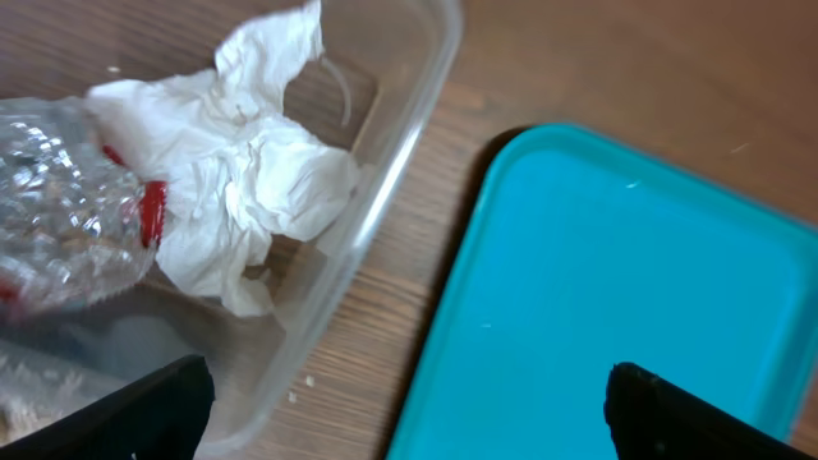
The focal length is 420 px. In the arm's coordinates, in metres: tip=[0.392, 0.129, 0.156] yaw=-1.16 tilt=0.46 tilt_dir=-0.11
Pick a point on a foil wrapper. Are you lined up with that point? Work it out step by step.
Foil wrapper: pixel (74, 254)
Where the gripper would land: (345, 270)
Offset right in the image: about -0.112 m
Offset up in the image: about 0.019 m
Image right, in the arm's axes = (cos(yaw), sin(yaw)) = (cos(-1.16), sin(-1.16)) = (0.399, -0.917)
Image up, in the arm's axes = (-sin(yaw), cos(yaw)) = (0.917, 0.399)
Move = offset right * image right + offset up * image up = -0.112 * (0.399, -0.917) + 0.019 * (0.917, 0.399) = (-0.027, 0.110) m
Target = tip + move = (0.392, 0.129) + (-0.027, 0.110) = (0.365, 0.239) m
Length of the move = sqrt((-0.027)^2 + 0.110^2) = 0.113 m
Lined up (within 0.02 m)? 0.113 >= 0.02, so no
